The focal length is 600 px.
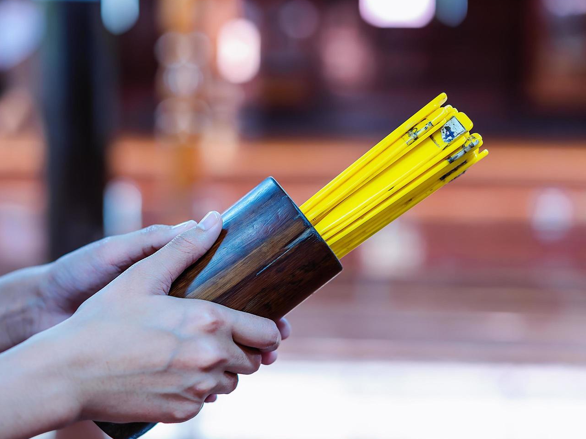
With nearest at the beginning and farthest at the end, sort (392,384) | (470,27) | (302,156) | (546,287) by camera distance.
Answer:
(392,384) → (546,287) → (302,156) → (470,27)

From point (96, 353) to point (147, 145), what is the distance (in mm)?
6144

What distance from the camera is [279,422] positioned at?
926 millimetres

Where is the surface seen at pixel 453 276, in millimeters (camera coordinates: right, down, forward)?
(592, 209, 2234)

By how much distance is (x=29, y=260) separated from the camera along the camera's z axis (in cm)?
235

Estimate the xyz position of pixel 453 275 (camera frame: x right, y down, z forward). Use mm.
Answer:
(592, 208, 2242)

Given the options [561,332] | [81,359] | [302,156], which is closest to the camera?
[81,359]

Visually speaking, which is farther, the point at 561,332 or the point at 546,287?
the point at 546,287

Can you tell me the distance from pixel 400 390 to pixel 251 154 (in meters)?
4.78

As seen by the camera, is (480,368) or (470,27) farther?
(470,27)

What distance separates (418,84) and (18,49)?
15.3ft

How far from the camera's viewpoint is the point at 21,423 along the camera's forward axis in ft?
1.56

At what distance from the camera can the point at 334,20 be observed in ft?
22.8

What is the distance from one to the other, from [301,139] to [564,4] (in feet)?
10.5

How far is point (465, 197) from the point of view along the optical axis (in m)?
4.12

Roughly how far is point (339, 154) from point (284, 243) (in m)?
5.34

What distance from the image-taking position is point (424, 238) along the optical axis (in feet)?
9.75

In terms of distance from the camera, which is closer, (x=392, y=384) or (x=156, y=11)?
(x=392, y=384)

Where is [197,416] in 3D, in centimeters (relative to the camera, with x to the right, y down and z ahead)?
(-15, 31, 96)

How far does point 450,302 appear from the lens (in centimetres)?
192

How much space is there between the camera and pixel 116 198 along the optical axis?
11.3 feet

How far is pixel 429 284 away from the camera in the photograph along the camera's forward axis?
2.13 m

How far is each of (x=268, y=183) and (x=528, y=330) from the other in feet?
4.21
